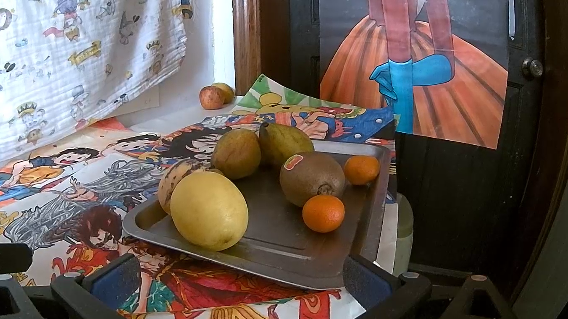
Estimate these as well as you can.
1. Not the length, the width: how wide is the large yellow lemon near (x=208, y=209) in metres? Just the number.
0.061
2. In the actual world, the grey metal tray near (x=278, y=248) is how far from the brown kiwi near (x=308, y=174) in metres? Just the number.
0.070
3. The orange skirt near (x=465, y=108) or the brown kiwi near (x=308, y=174), farther from camera?
orange skirt
4. How much is the distance from the large yellow lemon near (x=208, y=209) to the orange skirt near (x=465, y=108) in metres? Just the number.
0.885
